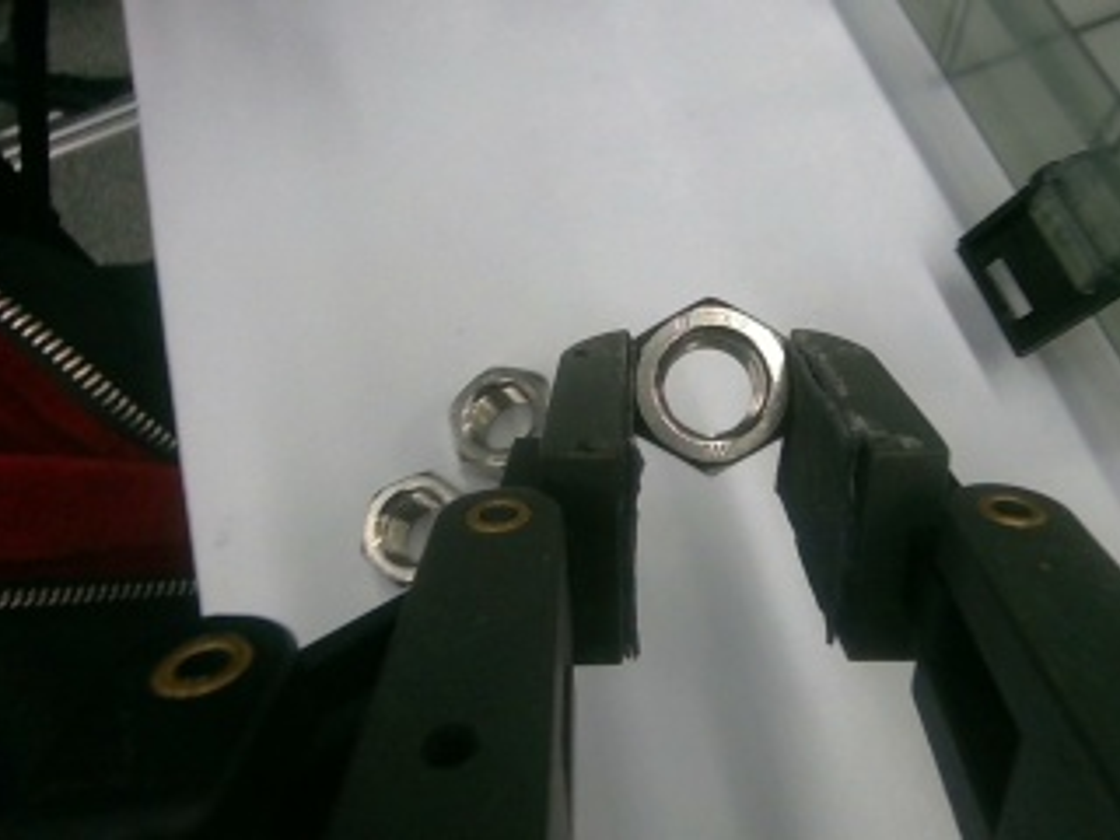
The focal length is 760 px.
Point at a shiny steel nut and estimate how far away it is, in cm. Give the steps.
Location: (712, 323)
Edges: (712, 302), (712, 467)
Size in the image = 467 - 302 = 165 px
True size ≈ 2.1 cm
Depth = focal length · true size / size in the image = 760 · 2.1 / 165 = 9.7 cm
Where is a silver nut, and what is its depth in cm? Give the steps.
Location: (407, 502)
Edges: (378, 564), (427, 475)
Size in the image = √((427 - 378)² + (564 - 475)²) = 102 px
True size ≈ 2.0 cm
Depth = focal length · true size / size in the image = 760 · 2.0 / 102 = 14.9 cm
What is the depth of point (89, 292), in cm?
22.3
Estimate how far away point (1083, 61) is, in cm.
12.5
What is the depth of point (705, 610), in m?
0.145
